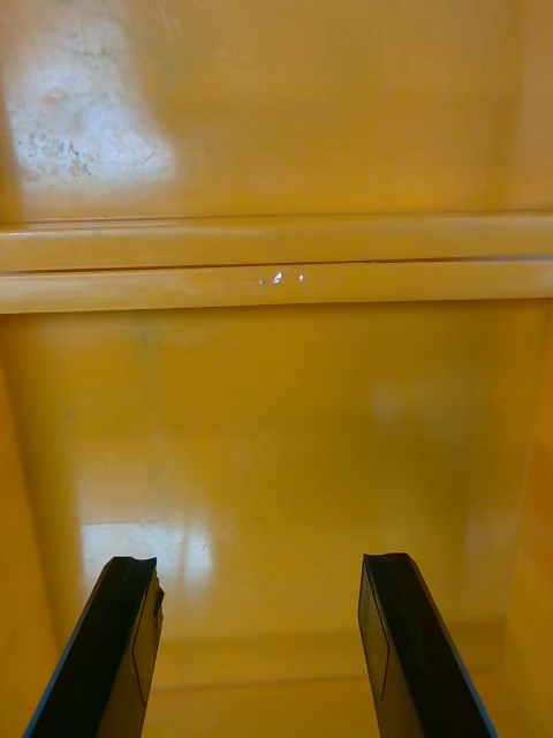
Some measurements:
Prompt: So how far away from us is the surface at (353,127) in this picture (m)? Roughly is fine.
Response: 0.22 m

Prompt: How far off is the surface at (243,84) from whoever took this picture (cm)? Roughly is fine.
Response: 21 cm

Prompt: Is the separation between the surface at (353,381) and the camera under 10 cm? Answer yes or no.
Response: No

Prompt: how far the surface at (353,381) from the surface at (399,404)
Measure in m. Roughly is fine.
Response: 0.03 m

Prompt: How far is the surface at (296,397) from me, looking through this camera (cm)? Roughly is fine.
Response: 26 cm

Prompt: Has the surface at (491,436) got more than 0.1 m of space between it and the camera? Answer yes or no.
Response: Yes

